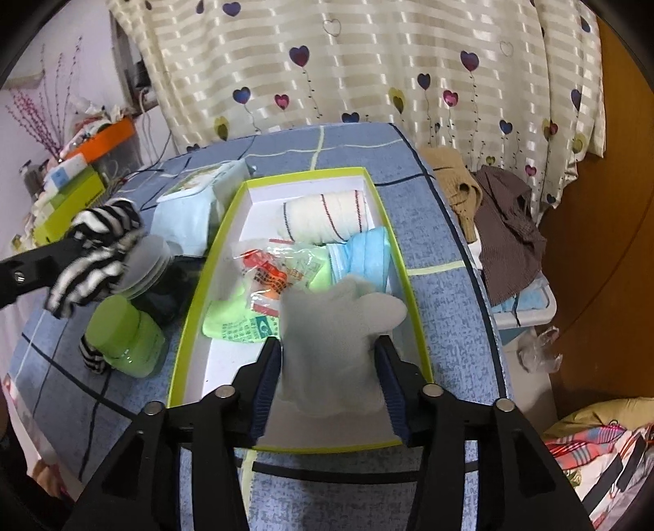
Q: Find out if the green cloth at (229, 322) is farther than 390 mm from the camera
A: no
Q: Can you tell how far the plastic packet at (281, 265) is from the camera in mm? Just the number.
A: 177
Q: What's the camera's distance to the point at (339, 317) in mm? Just the number.
A: 122
Q: What depth would a depth sensor at the camera report for the blurred grey cloth at (330, 343) in mm? Just the number.
A: 115
Q: What's the camera depth reading for the blue mask at (364, 257) in mm? Just the number.
A: 178
Q: How far away from the viewer does the green jar at (127, 335) sit in mm? Just the number.
A: 137
Q: How far back from the lens is the cream rolled towel at (323, 220) in mm? Just the number.
A: 202
Q: please estimate depth for the green-rimmed white box at (303, 177)
Use mm. Just the number.
A: 290
